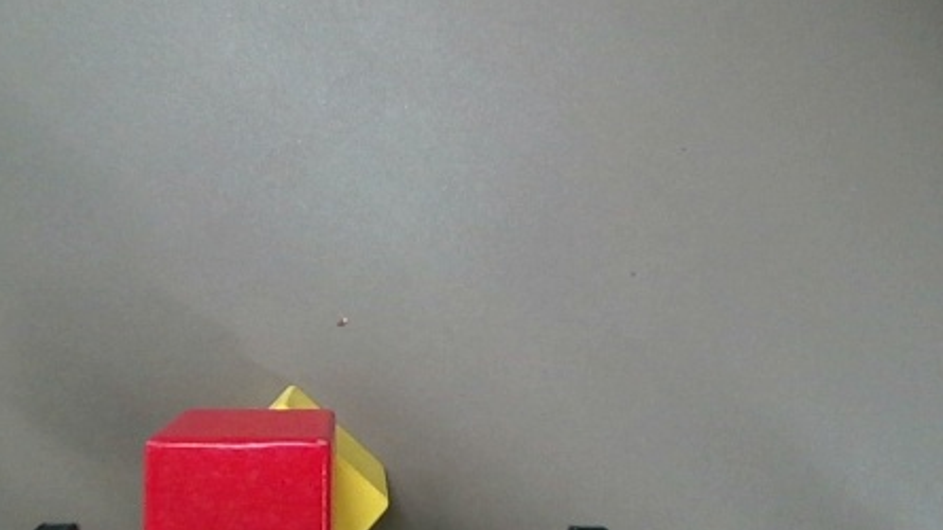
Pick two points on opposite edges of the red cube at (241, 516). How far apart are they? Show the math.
Physical span ≈ 4.8 cm
Endpoints: (145, 516), (329, 516)
Apparent span = 329 - 145 = 184 px
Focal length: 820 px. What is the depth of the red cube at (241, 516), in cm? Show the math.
Depth = focal length × physical span / apparent span = 820 × 4.8 / 184 = 21.4 cm
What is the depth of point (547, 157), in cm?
32.3
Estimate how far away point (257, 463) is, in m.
0.214
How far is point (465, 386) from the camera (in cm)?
32.0
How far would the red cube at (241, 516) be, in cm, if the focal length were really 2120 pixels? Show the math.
Depth = focal length × physical span / apparent span = 2120 × 4.8 / 184 = 55.3 cm
